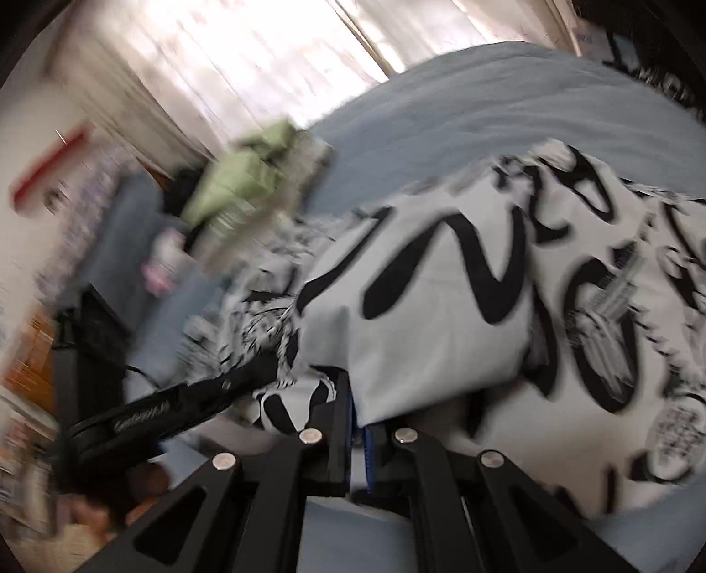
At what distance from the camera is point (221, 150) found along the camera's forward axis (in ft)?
4.07

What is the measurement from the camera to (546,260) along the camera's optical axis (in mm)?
165

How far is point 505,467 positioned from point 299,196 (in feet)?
1.53

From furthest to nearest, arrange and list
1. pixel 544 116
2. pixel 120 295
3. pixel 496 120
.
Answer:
pixel 120 295 → pixel 496 120 → pixel 544 116

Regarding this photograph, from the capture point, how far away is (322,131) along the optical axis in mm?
776

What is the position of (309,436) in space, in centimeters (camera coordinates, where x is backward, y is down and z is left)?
(-7.8, 4.7, 1.4)

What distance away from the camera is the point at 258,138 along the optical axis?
0.51 metres

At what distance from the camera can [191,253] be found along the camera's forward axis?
0.49 meters

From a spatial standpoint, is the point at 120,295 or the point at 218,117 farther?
the point at 218,117

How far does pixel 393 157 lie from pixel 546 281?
0.33 meters

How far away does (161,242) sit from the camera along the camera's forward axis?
765 millimetres

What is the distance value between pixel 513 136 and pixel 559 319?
0.897 ft

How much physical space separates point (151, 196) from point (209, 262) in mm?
626

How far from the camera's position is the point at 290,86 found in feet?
3.27

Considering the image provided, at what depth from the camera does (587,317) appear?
0.421 feet

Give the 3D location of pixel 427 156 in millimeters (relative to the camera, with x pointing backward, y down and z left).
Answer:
(-353, -184, -103)

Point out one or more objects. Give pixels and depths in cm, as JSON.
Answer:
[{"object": "pale blue bed", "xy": [492, 107], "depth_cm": 35.6}]

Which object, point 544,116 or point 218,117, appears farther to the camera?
point 218,117
